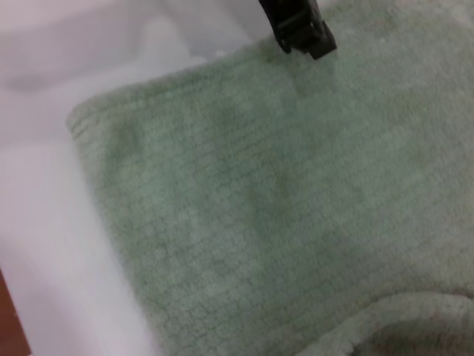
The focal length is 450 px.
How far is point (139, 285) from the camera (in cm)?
28.1
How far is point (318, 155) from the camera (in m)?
0.32
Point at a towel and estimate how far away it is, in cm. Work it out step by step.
Pixel: (278, 192)
Edges: (261, 43), (364, 309)
Span in pixels = sqrt((364 - 261)**2 + (309 - 43)**2) = 285 px
Actual span ~ 21.0 cm
Distance from the camera = focal length * actual span / span in pixels = 450 * 21.0 / 285 = 33.2 cm
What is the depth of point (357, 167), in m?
0.32
